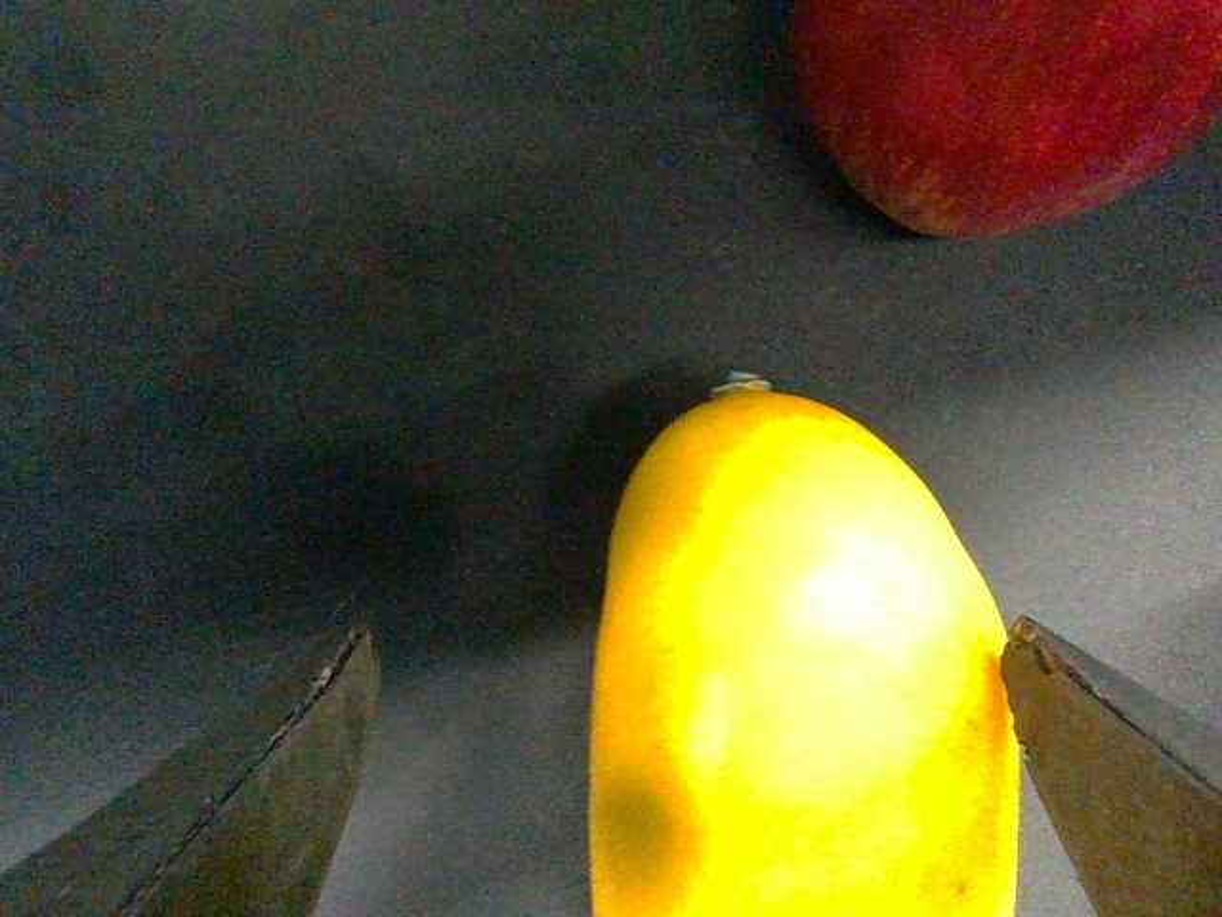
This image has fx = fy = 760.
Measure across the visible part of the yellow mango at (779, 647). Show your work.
Actual size: about 5.3 cm
Edge pixels: (598, 647), (1003, 647)
Size in pixels = 1003 - 598 = 405 px
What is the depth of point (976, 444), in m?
0.150
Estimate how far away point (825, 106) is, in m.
0.133
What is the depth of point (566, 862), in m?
0.135
